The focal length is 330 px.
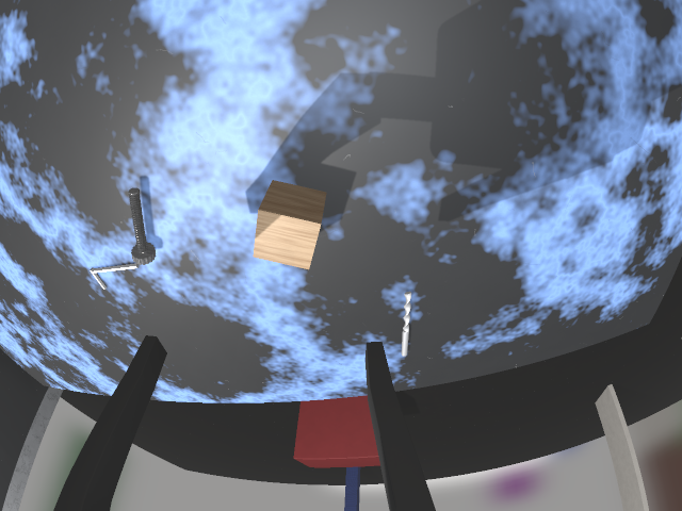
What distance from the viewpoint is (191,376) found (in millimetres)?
269

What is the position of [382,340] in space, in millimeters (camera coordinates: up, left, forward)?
(-56, -27, 209)

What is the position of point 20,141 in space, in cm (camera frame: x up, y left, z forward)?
(6.8, 19.0, 11.8)

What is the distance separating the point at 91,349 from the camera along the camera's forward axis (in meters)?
0.267

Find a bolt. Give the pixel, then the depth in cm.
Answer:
[143, 248], 15.5 cm

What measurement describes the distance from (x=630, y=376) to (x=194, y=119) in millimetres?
2907

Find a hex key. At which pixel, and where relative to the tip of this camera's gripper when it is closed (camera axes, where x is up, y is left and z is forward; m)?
(110, 269), offset (0.026, 0.120, 0.063)

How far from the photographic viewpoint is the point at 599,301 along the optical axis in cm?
17.9

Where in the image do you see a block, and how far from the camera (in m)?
(289, 224), 0.122 m

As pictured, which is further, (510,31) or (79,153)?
(79,153)

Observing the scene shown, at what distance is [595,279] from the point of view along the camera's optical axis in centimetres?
16.6

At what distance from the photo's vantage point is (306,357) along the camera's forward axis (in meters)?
0.228

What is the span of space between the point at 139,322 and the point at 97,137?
0.151m

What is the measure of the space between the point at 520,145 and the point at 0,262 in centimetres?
41.4

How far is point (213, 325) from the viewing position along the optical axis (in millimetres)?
210

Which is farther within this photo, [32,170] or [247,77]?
[32,170]

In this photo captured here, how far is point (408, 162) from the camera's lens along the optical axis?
0.129 m

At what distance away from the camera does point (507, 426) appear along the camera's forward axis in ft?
6.817

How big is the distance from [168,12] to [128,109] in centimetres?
4.8

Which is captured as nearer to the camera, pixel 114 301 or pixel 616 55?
pixel 616 55
